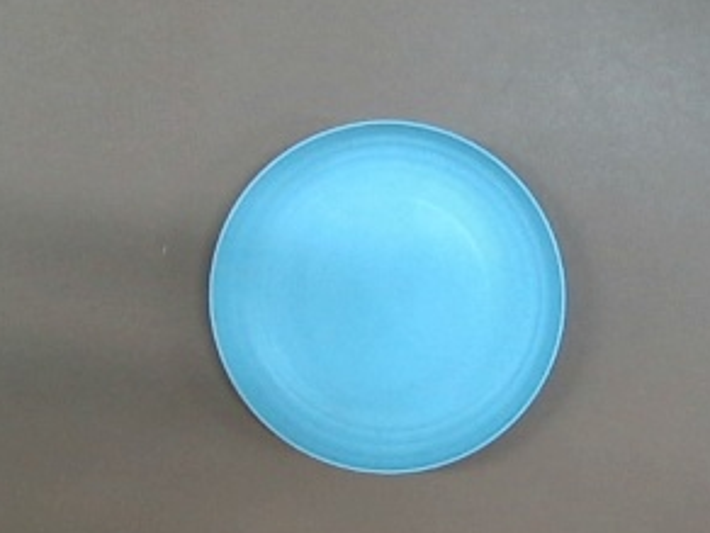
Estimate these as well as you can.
Operator: Do you have the blue plate in sight?
Robot: Yes
